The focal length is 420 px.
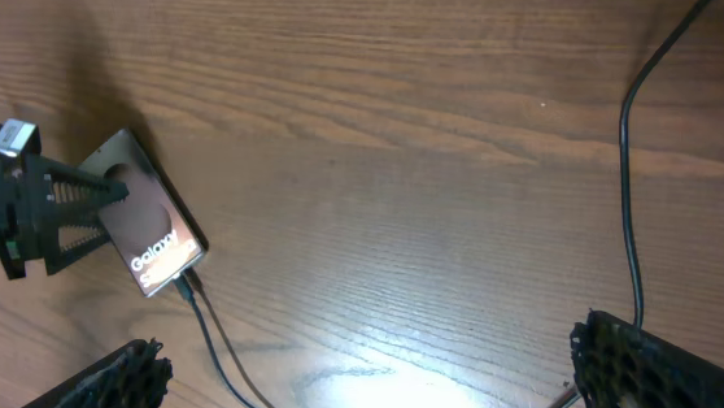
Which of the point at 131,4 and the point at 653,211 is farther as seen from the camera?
the point at 131,4

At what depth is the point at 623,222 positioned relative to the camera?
11.38 inches

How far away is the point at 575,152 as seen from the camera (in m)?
0.299

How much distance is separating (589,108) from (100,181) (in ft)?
1.312

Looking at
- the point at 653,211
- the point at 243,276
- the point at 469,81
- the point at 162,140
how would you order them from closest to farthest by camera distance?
the point at 653,211
the point at 469,81
the point at 243,276
the point at 162,140

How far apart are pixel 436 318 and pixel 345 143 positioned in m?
0.160

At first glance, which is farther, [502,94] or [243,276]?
[243,276]

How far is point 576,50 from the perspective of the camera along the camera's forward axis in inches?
11.80

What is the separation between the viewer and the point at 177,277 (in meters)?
0.402

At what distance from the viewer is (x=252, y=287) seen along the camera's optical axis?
383 mm

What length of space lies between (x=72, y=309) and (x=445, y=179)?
0.431 metres

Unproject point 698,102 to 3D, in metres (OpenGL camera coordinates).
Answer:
(0.219, 0.066, -0.277)

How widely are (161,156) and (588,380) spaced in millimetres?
421

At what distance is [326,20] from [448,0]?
0.103 metres

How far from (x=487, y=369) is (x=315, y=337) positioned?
0.465ft

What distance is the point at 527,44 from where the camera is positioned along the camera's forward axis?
31.0 centimetres

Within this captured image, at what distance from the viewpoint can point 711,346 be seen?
272 mm

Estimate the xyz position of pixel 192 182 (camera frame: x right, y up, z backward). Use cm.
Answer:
(-16.5, 2.1, -40.6)

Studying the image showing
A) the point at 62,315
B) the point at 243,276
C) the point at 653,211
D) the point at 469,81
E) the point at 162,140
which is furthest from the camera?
the point at 62,315

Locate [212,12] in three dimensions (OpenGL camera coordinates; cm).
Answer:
(-14.4, 18.4, -40.1)

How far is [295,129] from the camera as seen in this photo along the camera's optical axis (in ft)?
1.216

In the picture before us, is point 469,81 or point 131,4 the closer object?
point 469,81

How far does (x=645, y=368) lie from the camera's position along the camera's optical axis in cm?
7.4
